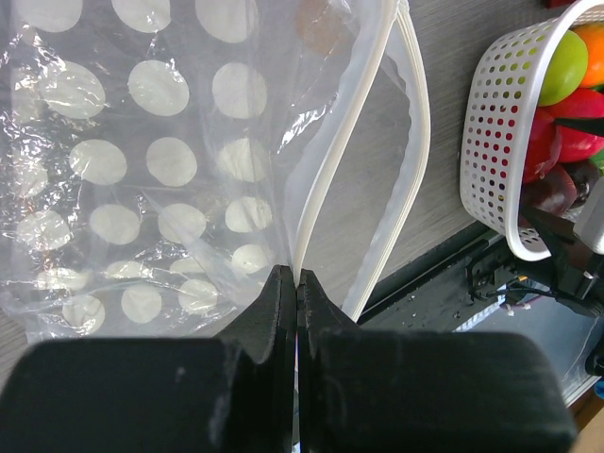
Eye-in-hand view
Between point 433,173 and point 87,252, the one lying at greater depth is point 433,173.
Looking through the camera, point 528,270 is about 474 mm away.
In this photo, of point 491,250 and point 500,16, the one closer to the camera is point 500,16.
